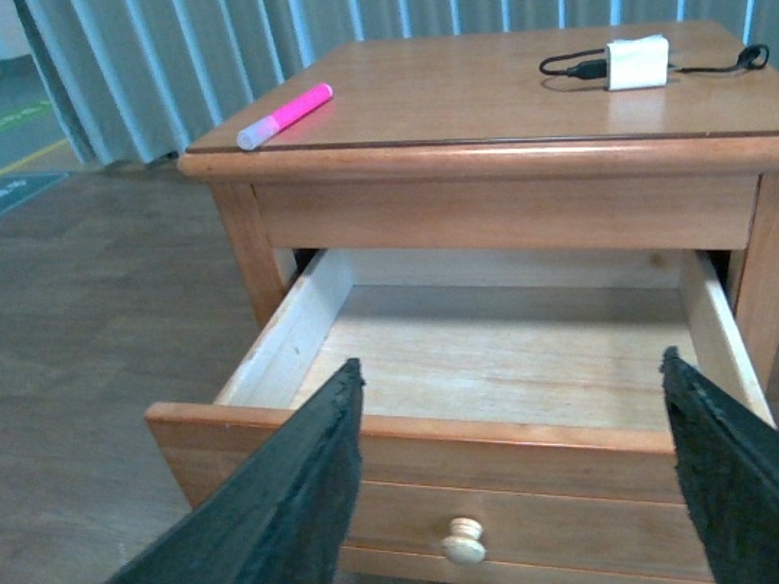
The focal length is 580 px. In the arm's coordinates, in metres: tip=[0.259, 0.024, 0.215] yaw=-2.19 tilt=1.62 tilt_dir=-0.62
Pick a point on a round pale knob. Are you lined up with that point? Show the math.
Round pale knob: at (463, 544)
Going straight down, the gripper lands: below the image
Offset right in the image: about -0.026 m
Offset up in the image: about 0.125 m
Image right, in the arm's axes = (cos(yaw), sin(yaw)) = (cos(-2.19), sin(-2.19)) = (-0.580, -0.814)
Image up, in the arm's axes = (-sin(yaw), cos(yaw)) = (0.814, -0.580)
Move = offset right * image right + offset up * image up = -0.026 * (-0.580, -0.814) + 0.125 * (0.814, -0.580) = (0.117, -0.051) m
New position = tip + move = (0.259, 0.024) + (0.117, -0.051) = (0.376, -0.027) m
Distance to move = sqrt(0.117^2 + (-0.051)^2) = 0.128 m
Lined up (within 0.02 m)? 0.128 >= 0.02, so no
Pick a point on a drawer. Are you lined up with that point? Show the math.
Drawer: at (497, 440)
Going straight down, the gripper lands: below the image
Offset right in the image: about -0.003 m
Offset up in the image: about 0.135 m
Image right, in the arm's axes = (cos(yaw), sin(yaw)) = (cos(-2.19), sin(-2.19)) = (-0.580, -0.814)
Image up, in the arm's axes = (-sin(yaw), cos(yaw)) = (0.814, -0.580)
Move = offset right * image right + offset up * image up = -0.003 * (-0.580, -0.814) + 0.135 * (0.814, -0.580) = (0.112, -0.076) m
New position = tip + move = (0.259, 0.024) + (0.112, -0.076) = (0.371, -0.052) m
Distance to move = sqrt(0.112^2 + (-0.076)^2) = 0.135 m
Lined up (within 0.02 m)? 0.135 >= 0.02, so no
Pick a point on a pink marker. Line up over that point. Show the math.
Pink marker: at (285, 116)
Going straight down, the gripper lands: below the image
Offset right in the image: about -0.156 m
Offset up in the image: about 0.386 m
Image right, in the arm's axes = (cos(yaw), sin(yaw)) = (cos(-2.19), sin(-2.19)) = (-0.580, -0.814)
Image up, in the arm's axes = (-sin(yaw), cos(yaw)) = (0.814, -0.580)
Move = offset right * image right + offset up * image up = -0.156 * (-0.580, -0.814) + 0.386 * (0.814, -0.580) = (0.405, -0.097) m
New position = tip + move = (0.259, 0.024) + (0.405, -0.097) = (0.664, -0.073) m
Distance to move = sqrt(0.405^2 + (-0.097)^2) = 0.416 m
Lined up before the move (within 0.02 m)? 0.416 >= 0.02, so no
